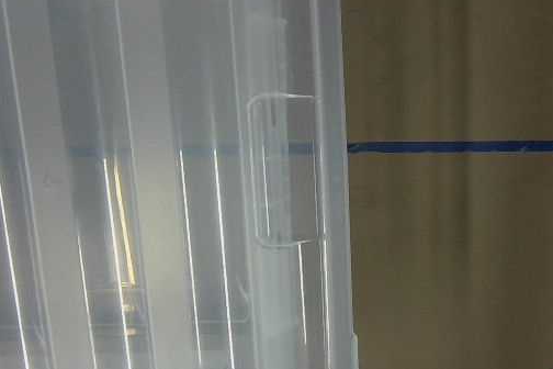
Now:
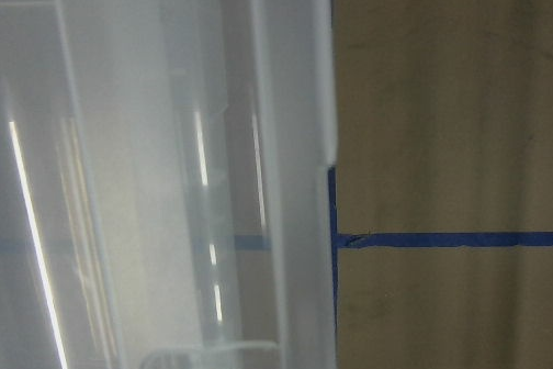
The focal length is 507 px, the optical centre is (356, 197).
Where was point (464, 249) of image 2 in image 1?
[428, 154]
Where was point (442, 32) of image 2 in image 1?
[408, 2]
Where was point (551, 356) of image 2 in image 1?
[495, 238]
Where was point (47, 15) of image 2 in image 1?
out of view
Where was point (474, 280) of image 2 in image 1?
[436, 177]
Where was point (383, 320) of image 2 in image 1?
[372, 208]
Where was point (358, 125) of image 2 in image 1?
[353, 64]
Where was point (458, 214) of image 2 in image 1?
[423, 128]
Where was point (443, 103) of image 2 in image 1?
[410, 49]
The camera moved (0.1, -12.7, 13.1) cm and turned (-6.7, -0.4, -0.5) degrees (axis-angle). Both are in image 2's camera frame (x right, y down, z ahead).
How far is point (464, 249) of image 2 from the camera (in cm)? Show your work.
Same point in image 1: (428, 154)
Lens distortion: small
With the camera's turn undone = (428, 154) rotated by (6.7, 0.4, 0.5) degrees = (434, 94)
Parallax in y = 94 − 249 = -155 px
Pixels from centre = 94 − 197 = -103 px
Depth = (focal length × move down − pixels from centre × move ahead) ÷ parallax = (507 × (-12.7) − (-103) × 13.1) ÷ (-155) = (-6438.9 − (-1349.3)) ÷ (-155) = -5089.6 ÷ (-155) = 32.8 cm
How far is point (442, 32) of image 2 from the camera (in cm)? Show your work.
Same point in image 1: (408, 2)
Lens distortion: small
With the camera's turn undone = (408, 2) rotated by (6.7, 0.4, 0.5) degrees = (417, -69)
Parallax in y = -69 − 32 = -101 px
Pixels from centre = -69 − 197 = -266 px
Depth = (focal length × move down − pixels from centre × move ahead) ÷ parallax = (507 × (-12.7) − (-266) × 13.1) ÷ (-101) = (-6438.9 − (-3484.6)) ÷ (-101) = -2954.3 ÷ (-101) = 29.3 cm
